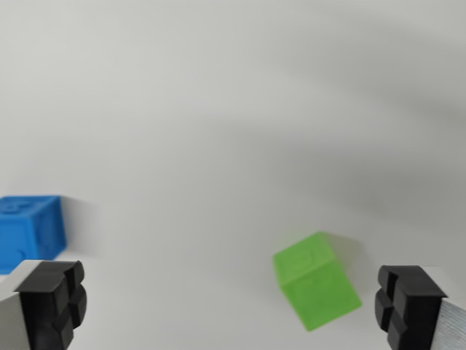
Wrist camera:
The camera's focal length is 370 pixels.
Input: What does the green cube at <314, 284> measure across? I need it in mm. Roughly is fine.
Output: 51
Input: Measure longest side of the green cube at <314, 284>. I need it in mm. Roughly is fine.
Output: 72
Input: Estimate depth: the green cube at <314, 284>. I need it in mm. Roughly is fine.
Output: 300
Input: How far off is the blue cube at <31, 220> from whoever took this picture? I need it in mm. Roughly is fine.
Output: 301
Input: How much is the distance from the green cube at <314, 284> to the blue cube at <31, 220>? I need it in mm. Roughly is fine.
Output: 235
